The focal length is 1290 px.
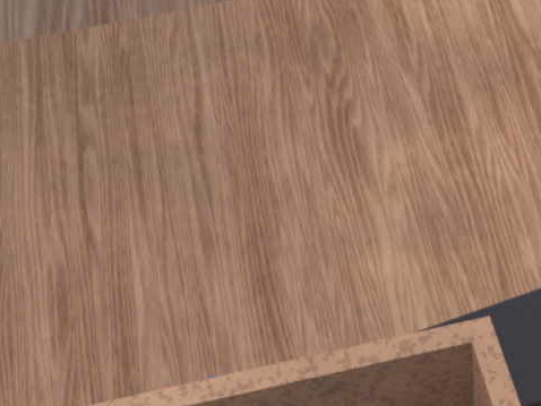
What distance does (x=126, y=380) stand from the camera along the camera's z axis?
2.572 ft

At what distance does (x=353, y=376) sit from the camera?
2.083 ft

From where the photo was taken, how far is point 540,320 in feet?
2.507

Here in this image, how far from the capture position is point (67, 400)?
780 millimetres

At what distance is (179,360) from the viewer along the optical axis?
2.586 ft

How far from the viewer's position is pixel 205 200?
86.5 centimetres

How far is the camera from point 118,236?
85.5 cm
